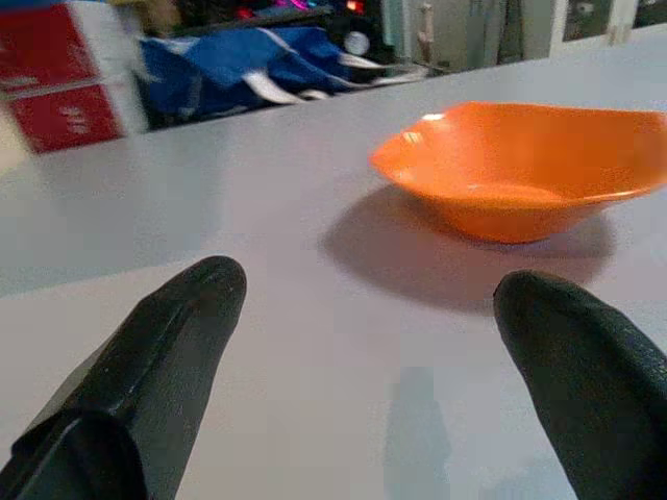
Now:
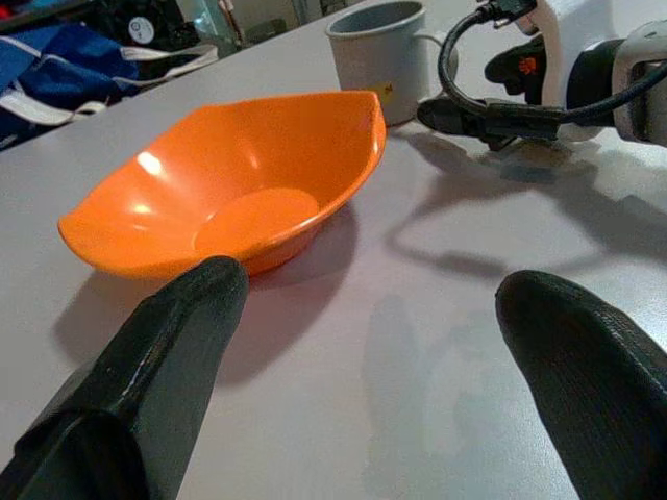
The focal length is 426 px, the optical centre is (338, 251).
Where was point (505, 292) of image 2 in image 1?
on the gripper
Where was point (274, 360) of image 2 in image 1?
hidden
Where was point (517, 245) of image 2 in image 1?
out of view
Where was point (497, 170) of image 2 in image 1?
out of view
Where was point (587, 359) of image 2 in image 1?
on the gripper
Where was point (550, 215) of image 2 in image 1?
out of view
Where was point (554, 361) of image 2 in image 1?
on the gripper
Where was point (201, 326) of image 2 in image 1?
on the gripper
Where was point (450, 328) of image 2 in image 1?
out of view
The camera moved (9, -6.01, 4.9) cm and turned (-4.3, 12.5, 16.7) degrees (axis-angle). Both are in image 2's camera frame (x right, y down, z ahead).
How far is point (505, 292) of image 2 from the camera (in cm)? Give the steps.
In image 1: it moves with the camera, so can't triangulate
Depth by eye ≈ 9.9 cm
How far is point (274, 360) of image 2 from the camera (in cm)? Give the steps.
In image 1: hidden, so can't triangulate
Depth by eye ≈ 18.9 cm
